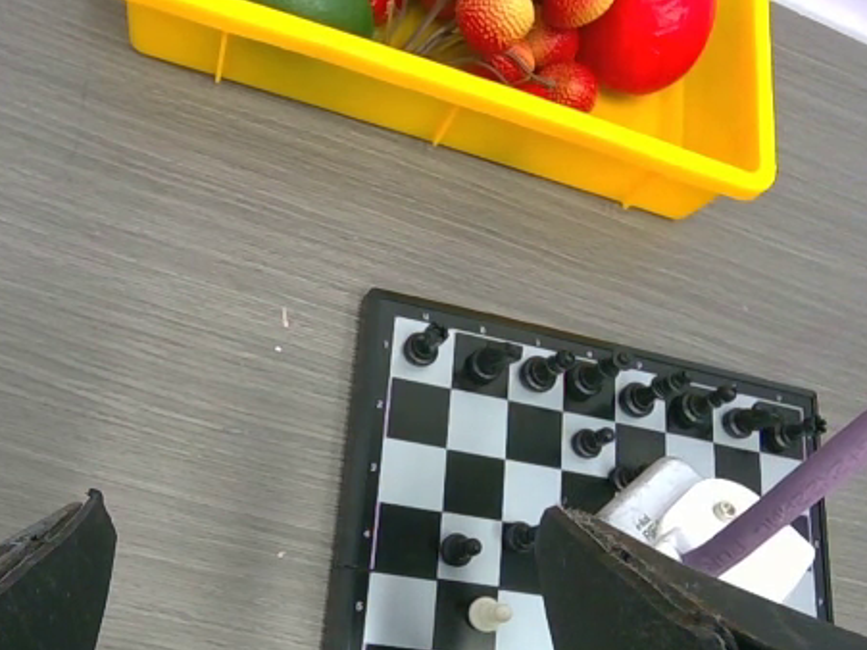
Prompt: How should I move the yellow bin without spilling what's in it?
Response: Keep it level, using both hands

Prompt: Which direction and how far sideways to align the fingertips with the board near column 406, row 543? Give it in cm.
Response: right: 3.2 cm

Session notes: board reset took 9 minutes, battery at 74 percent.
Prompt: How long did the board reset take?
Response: 9 minutes

Prompt: Advance the TCP 5 cm along its approach direction: would it remain short of the board near column 406, row 543? Answer yes or no.
Response: yes

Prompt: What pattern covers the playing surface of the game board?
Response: Black and white checks

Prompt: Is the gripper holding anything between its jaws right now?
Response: No, the jaws are wide open with nothing held between them.

